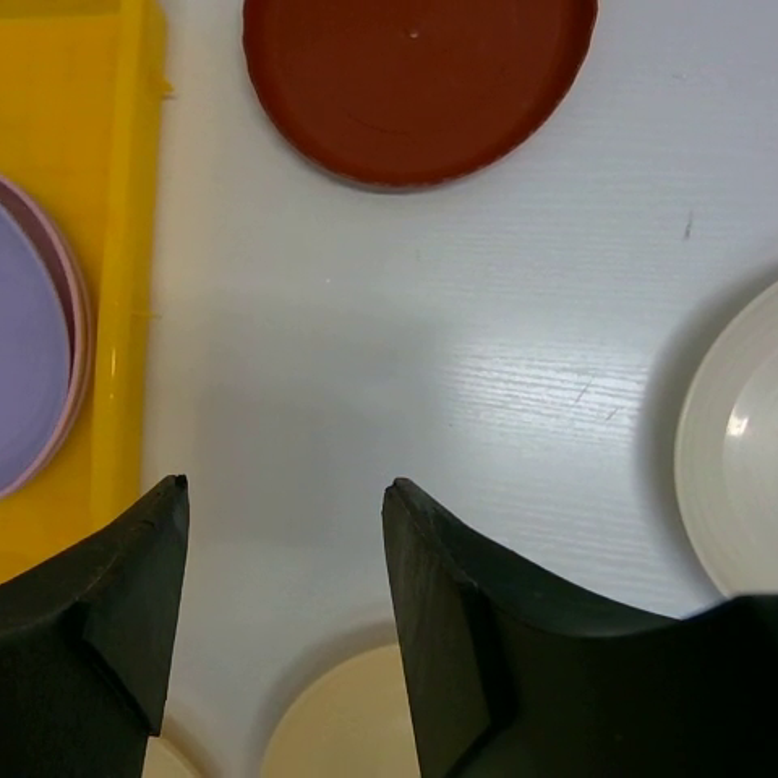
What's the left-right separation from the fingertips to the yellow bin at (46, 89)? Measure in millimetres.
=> 140 mm left
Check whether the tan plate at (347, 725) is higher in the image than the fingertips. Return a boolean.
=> false
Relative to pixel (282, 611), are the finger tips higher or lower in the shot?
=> higher
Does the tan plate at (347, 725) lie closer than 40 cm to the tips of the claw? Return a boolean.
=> true
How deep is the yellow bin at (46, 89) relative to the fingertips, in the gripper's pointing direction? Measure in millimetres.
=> around 296 mm
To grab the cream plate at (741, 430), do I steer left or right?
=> right
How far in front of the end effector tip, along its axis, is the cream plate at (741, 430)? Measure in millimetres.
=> around 101 mm
